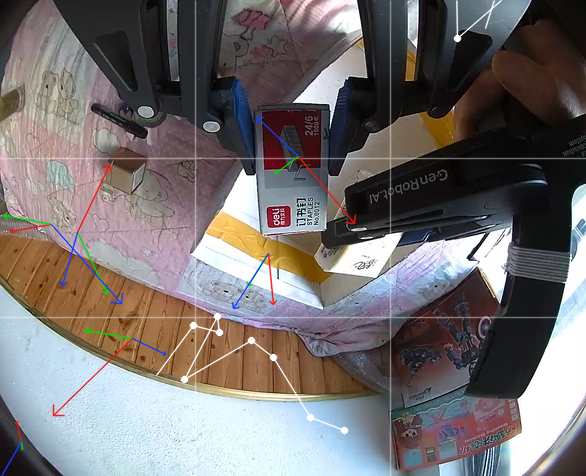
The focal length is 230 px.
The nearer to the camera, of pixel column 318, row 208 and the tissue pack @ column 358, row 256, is pixel column 318, row 208.
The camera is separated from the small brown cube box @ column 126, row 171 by 24.5 centimeters.
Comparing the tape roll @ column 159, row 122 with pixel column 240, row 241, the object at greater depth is pixel column 240, row 241.
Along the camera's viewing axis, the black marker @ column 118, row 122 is 20.8 centimeters out.
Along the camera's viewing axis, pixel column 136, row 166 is 25.5 centimeters out.
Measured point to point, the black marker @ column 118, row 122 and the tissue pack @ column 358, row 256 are 32.7 centimeters apart.
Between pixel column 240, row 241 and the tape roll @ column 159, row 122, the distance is 20.4 centimeters.
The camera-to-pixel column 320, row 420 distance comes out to 48.0 centimeters.
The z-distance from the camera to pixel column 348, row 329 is 65.2 centimeters.
